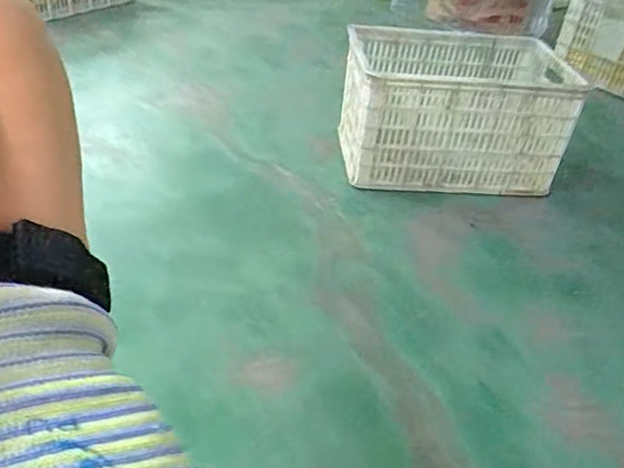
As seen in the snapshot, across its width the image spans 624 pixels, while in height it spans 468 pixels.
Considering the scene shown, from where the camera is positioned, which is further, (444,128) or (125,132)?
(125,132)

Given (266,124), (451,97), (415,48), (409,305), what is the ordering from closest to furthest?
1. (409,305)
2. (451,97)
3. (415,48)
4. (266,124)

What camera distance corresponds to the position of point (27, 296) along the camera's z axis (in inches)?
7.02

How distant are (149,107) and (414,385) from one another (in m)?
0.966

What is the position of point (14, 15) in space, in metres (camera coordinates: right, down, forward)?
(-0.135, -0.099, 0.254)

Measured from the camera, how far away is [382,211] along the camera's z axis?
1.119 metres

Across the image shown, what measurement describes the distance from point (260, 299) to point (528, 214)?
0.595 meters

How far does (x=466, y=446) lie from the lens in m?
0.732

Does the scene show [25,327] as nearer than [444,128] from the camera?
Yes

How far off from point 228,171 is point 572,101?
68.7 cm

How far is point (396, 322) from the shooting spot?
2.928 feet

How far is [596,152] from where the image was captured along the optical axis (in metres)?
1.392

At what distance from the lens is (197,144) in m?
1.339

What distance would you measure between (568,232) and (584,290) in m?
0.163

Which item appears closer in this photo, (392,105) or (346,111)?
(392,105)

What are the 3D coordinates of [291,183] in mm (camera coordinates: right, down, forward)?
(-44, -106, 1173)

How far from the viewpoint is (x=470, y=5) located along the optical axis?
1.818m

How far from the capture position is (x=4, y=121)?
225 mm

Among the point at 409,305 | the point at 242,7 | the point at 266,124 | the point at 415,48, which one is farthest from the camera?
the point at 242,7

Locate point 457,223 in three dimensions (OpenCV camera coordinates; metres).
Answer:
(0.289, -0.021, 1.113)

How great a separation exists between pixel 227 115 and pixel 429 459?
3.142 ft

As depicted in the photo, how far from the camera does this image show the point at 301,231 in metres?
1.050

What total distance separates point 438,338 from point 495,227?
0.342m
